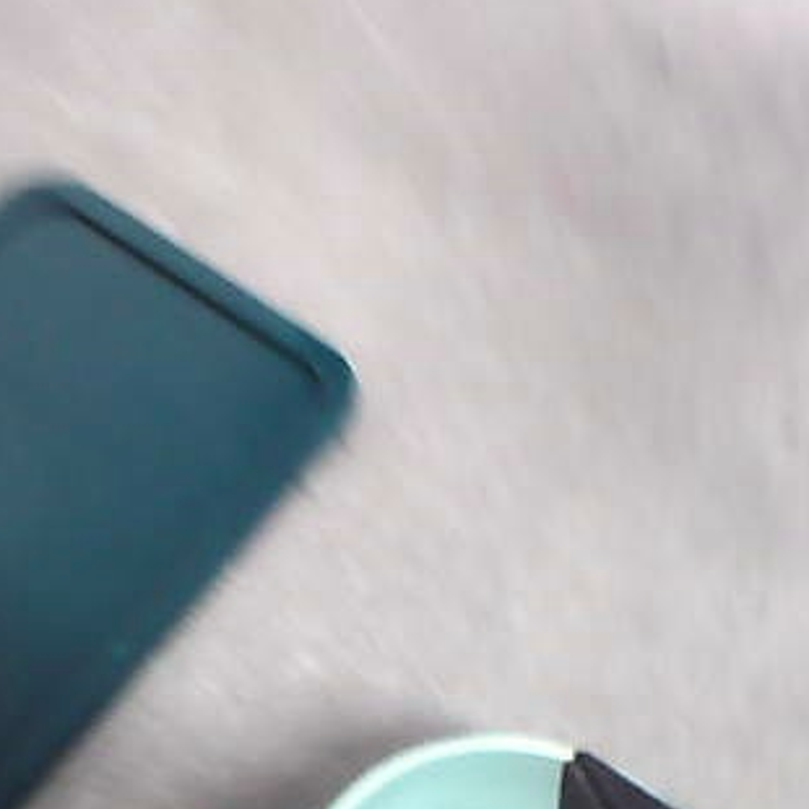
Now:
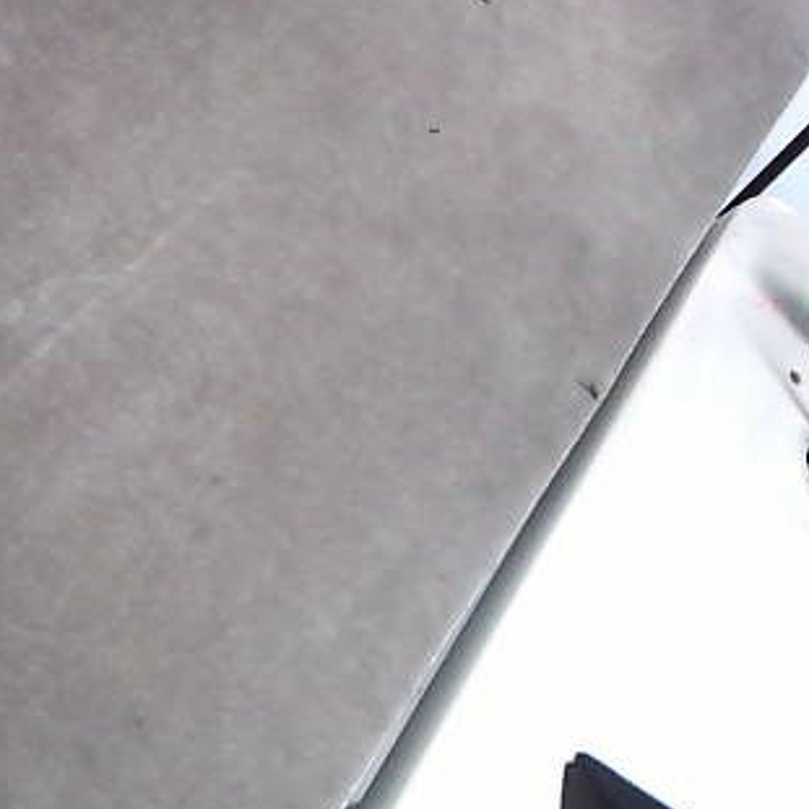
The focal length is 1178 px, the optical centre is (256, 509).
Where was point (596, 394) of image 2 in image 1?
out of view
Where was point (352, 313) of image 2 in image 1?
out of view
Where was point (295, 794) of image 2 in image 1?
out of view
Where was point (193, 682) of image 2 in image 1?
out of view
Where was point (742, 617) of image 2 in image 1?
out of view
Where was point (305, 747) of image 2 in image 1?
out of view
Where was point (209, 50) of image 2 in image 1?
[502, 594]
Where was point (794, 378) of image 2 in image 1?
out of view
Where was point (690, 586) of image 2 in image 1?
out of view
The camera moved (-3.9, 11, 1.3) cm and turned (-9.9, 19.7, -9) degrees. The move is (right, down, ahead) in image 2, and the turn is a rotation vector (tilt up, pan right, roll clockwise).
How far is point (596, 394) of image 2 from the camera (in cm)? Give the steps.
In image 1: out of view, so can't triangulate
Estimated depth ≈ 41.2 cm
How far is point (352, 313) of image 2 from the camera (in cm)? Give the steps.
In image 1: out of view, so can't triangulate
Estimated depth ≈ 37.5 cm
